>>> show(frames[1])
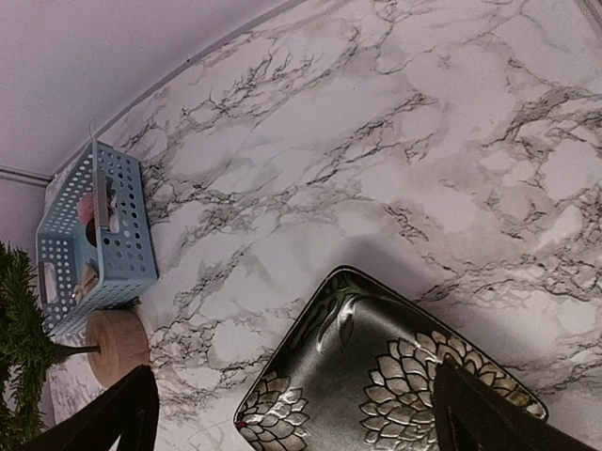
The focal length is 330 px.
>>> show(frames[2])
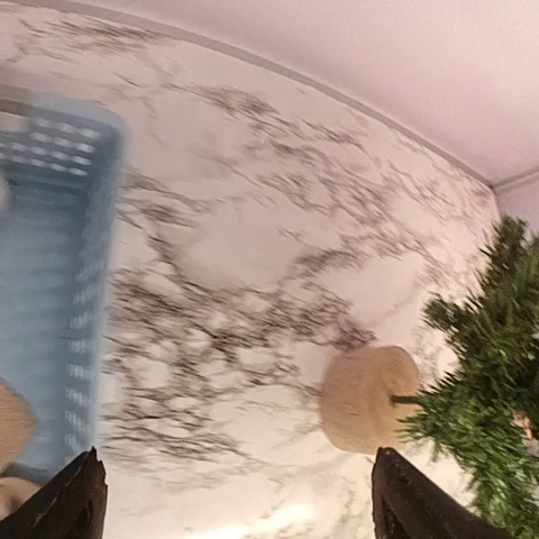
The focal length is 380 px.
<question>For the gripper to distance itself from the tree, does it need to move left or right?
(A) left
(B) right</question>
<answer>A</answer>
